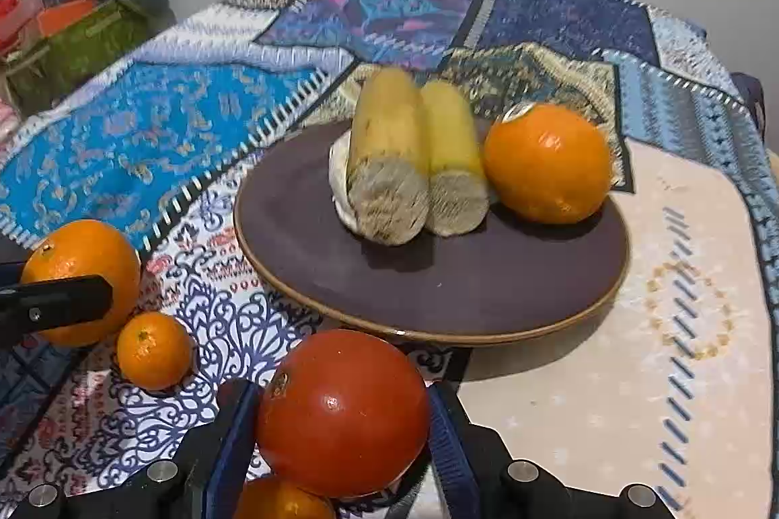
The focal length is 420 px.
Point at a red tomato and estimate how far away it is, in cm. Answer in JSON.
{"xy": [344, 409], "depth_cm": 9.9}
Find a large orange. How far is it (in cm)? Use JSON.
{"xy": [546, 160], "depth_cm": 15.8}
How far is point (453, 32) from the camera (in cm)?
35.5
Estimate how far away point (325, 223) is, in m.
0.195
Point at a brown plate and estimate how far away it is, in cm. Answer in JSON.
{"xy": [505, 281], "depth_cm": 16.7}
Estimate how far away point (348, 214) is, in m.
0.181
